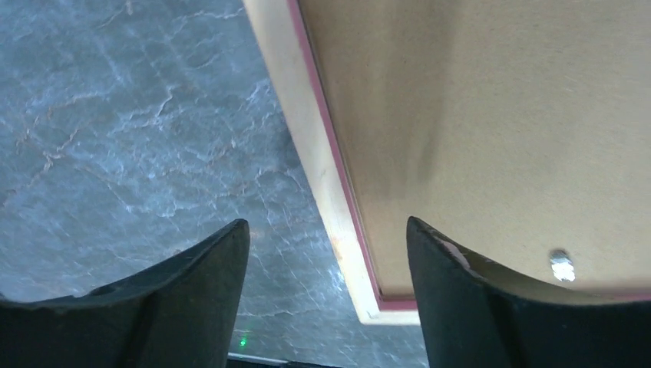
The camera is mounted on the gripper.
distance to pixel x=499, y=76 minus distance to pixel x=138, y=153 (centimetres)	-6
